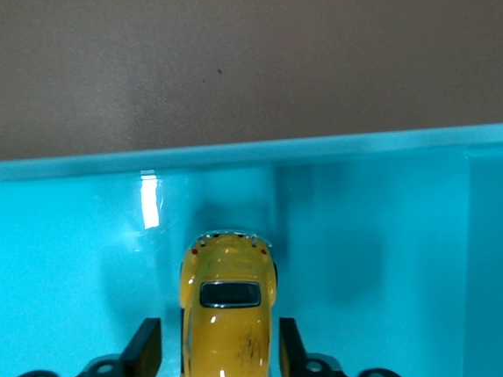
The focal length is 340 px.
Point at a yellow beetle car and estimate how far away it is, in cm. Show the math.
Pixel: (226, 329)
Endpoints: (182, 322), (271, 323)
Apparent size = √((271 - 182)² + (323 - 322)²) = 89 px
Actual size ≈ 3.9 cm
Depth = focal length · actual size / apparent size = 340 · 3.9 / 89 = 14.9 cm
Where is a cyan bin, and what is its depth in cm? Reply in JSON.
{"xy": [54, 255], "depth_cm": 17.1}
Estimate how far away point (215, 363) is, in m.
0.139
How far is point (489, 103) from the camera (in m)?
0.176
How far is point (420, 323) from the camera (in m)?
0.194
